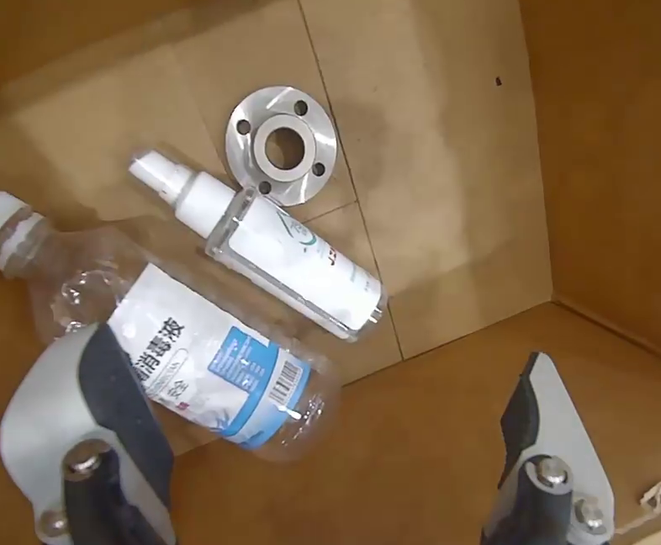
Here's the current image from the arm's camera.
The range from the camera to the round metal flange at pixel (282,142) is 0.22 meters.
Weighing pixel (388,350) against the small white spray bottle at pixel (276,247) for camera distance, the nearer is the small white spray bottle at pixel (276,247).
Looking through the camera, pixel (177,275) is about 0.20 meters away.
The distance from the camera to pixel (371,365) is 0.26 meters.
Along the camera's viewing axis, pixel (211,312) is 0.19 meters out.
